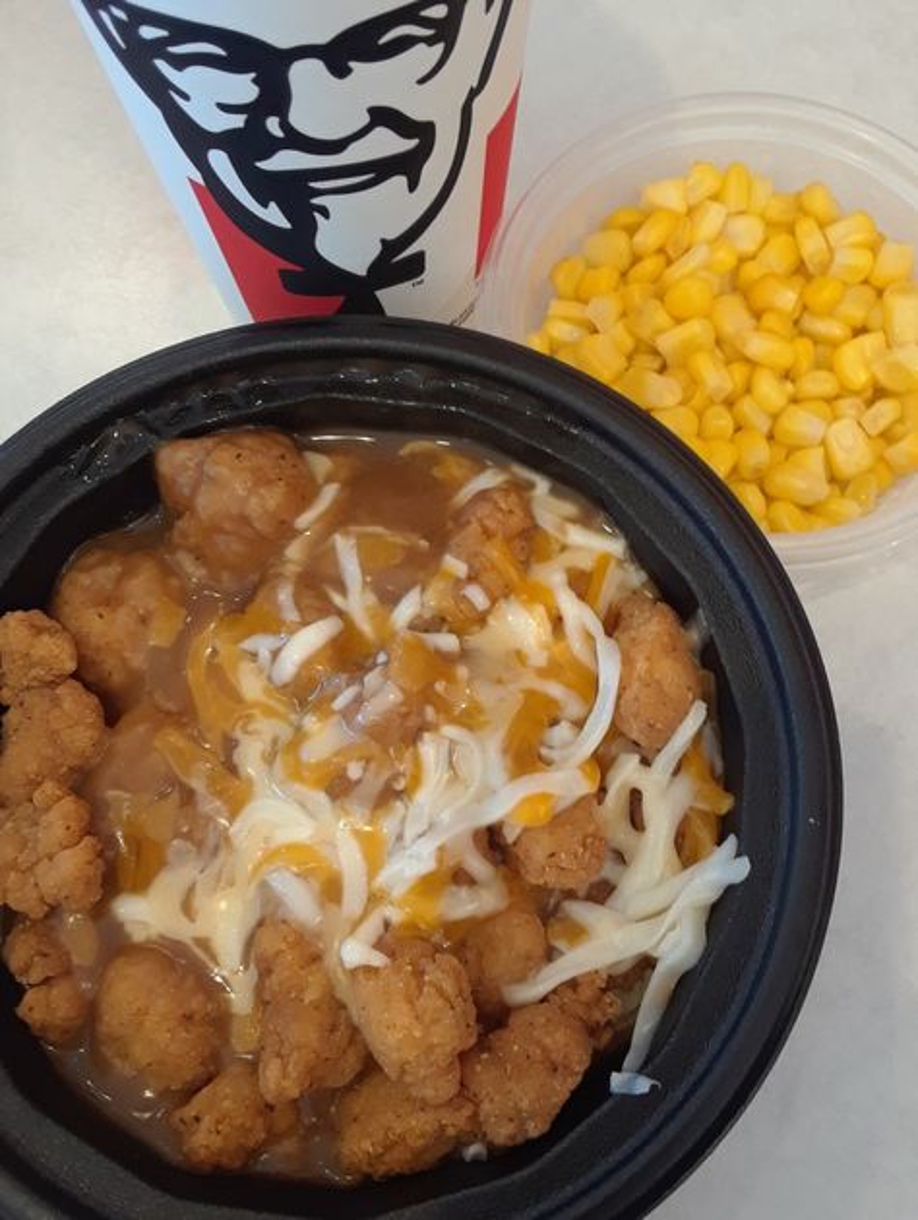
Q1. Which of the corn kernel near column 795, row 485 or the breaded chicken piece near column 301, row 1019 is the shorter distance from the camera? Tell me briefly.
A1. I'd say the breaded chicken piece.

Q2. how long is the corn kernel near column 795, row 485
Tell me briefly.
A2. About 0.5 inches.

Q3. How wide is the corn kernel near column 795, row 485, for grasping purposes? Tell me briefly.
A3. 0.3 inches

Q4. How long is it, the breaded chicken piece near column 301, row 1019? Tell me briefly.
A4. I make the breaded chicken piece near column 301, row 1019 about 1.1 inches.

